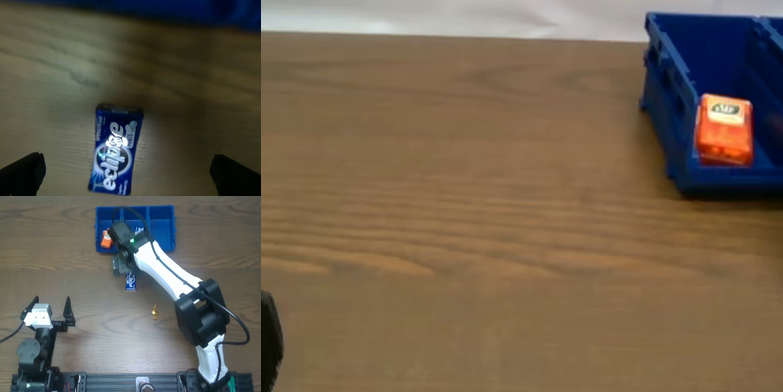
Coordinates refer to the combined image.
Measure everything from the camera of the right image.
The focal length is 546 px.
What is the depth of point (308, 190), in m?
0.38
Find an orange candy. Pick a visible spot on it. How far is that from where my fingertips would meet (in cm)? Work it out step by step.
Where the fingertips would meet: at (532, 331), depth ≈ 9.6 cm
Orange candy: at (725, 128), depth ≈ 38.7 cm
Ahead = object depth - fingertip depth = 38.7 - 9.6 = 29.1 cm
Right of the fingertips ≈ 13.8 cm
Down from the fingertips ≈ -3.6 cm
Distance = √(ahead² + right² + down²) = √(29.1² + 13.8² + (-3.6)²) = 32.4 cm
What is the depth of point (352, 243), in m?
0.34
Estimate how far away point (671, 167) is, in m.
0.40
